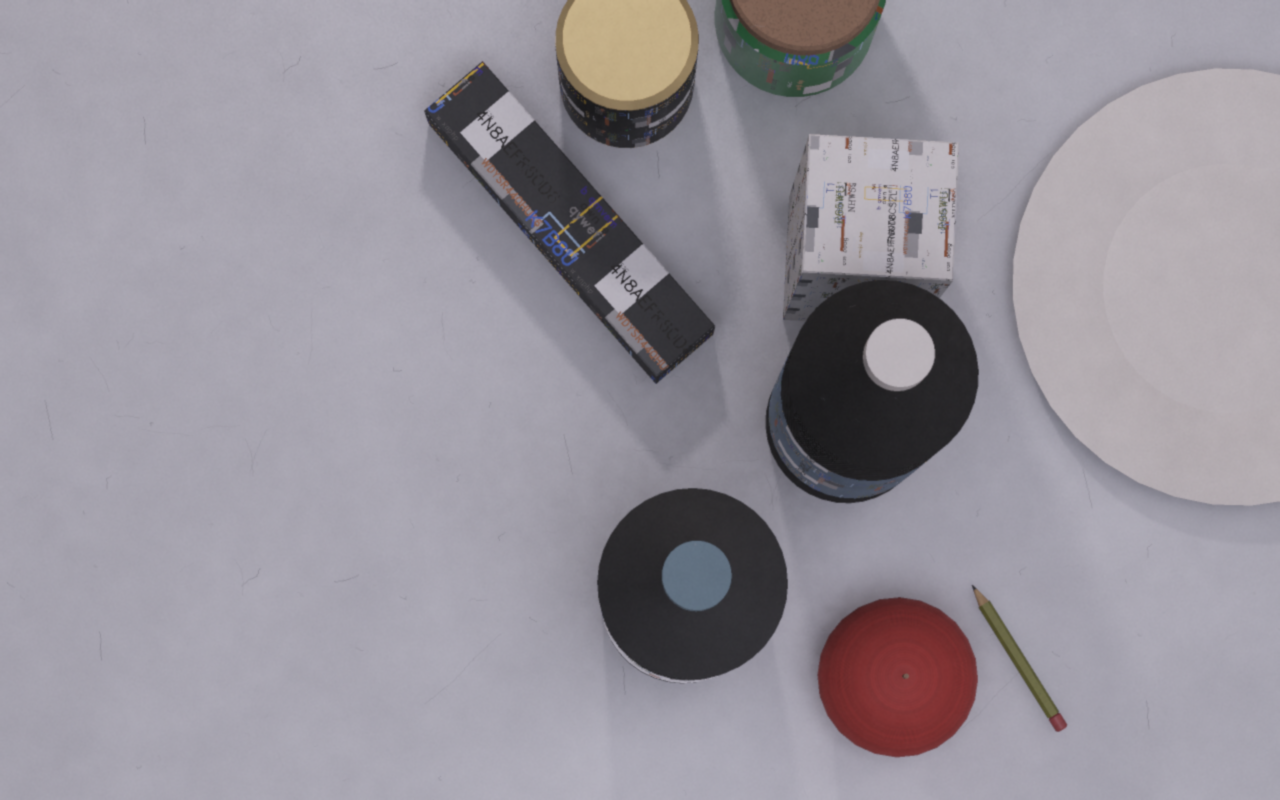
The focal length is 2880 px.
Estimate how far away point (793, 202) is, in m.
1.529
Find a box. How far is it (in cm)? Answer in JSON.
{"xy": [869, 217], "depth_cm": 140.5}
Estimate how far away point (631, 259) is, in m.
1.540
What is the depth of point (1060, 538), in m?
1.564
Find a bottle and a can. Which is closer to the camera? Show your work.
Bottle: at (870, 391), depth ≈ 128.8 cm
Can: at (626, 67), depth ≈ 147.8 cm
Depths: 128.8 < 147.8
Answer: bottle
